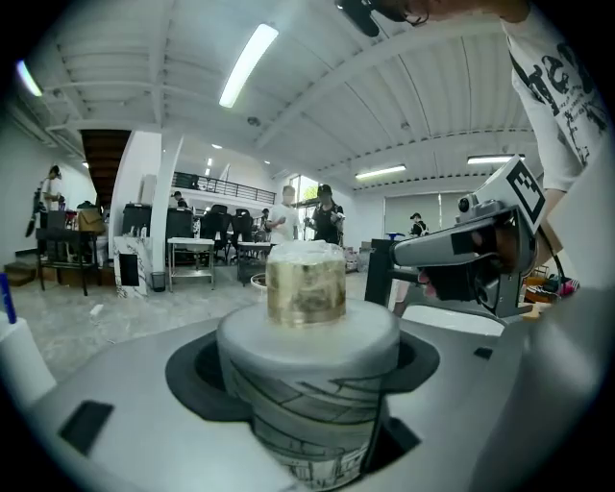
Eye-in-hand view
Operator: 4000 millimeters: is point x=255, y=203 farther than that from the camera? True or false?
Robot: true
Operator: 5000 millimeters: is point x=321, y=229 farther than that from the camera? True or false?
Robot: false
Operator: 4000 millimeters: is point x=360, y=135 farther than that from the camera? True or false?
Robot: false
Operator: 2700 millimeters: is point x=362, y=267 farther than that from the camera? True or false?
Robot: true
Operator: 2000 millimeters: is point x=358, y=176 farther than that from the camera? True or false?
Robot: true
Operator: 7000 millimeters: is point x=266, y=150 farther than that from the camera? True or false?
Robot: false
